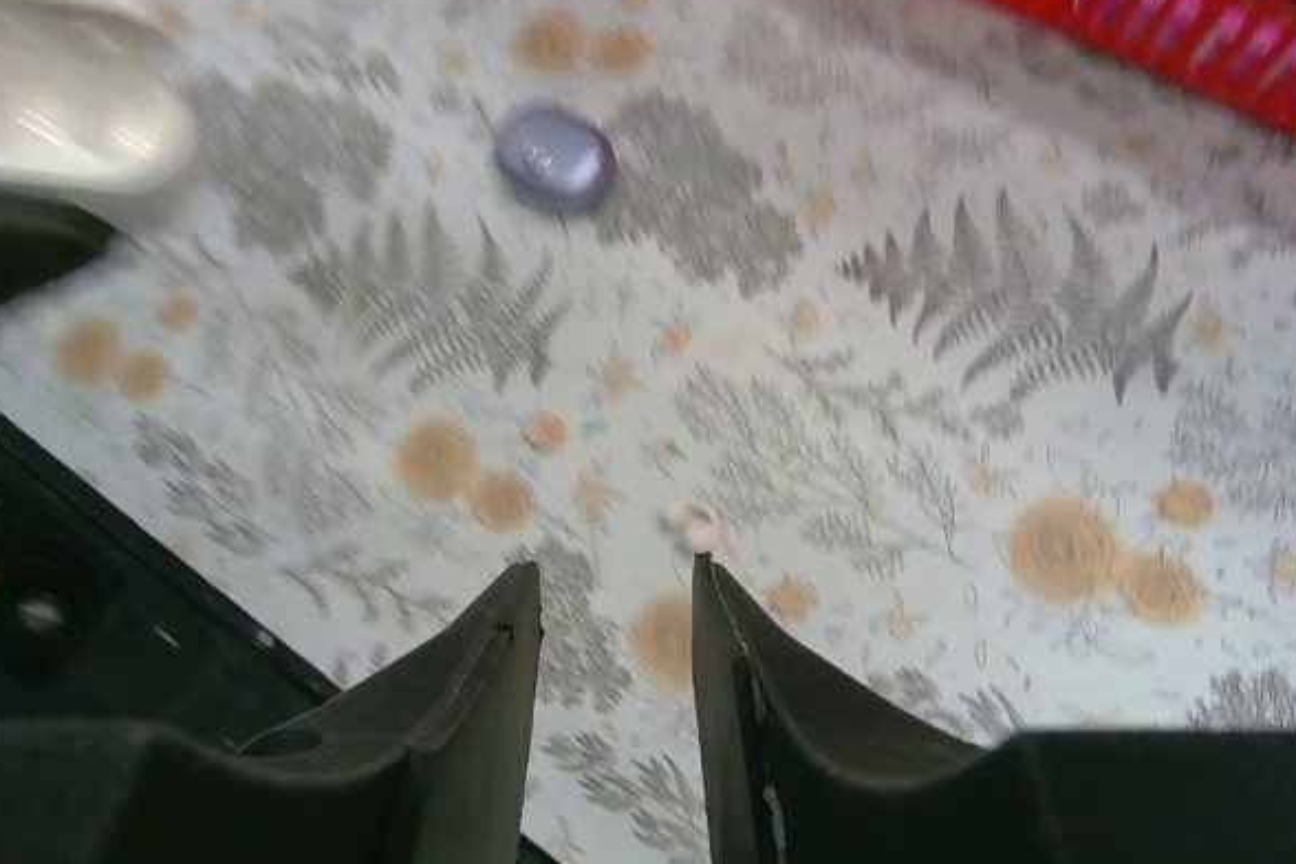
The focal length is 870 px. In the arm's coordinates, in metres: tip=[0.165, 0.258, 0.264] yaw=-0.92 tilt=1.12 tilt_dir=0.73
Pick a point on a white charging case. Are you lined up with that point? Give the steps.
White charging case: pixel (45, 100)
Going straight down, the gripper lands at: (713, 649)
Offset right in the image ≈ -0.083 m
Offset up in the image ≈ 0.072 m
Image right, in the arm's axes = (cos(yaw), sin(yaw)) = (cos(-0.92), sin(-0.92)) = (0.606, -0.796)
Image up, in the arm's axes = (-sin(yaw), cos(yaw)) = (0.796, 0.606)
Move = offset right * image right + offset up * image up = -0.083 * (0.606, -0.796) + 0.072 * (0.796, 0.606) = (0.007, 0.110) m
Goal = tip + move = (0.165, 0.258) + (0.007, 0.110) = (0.172, 0.368) m
Length of the move = sqrt(0.007^2 + 0.110^2) = 0.110 m
Lined up (within 0.02 m)? 0.110 >= 0.02, so no
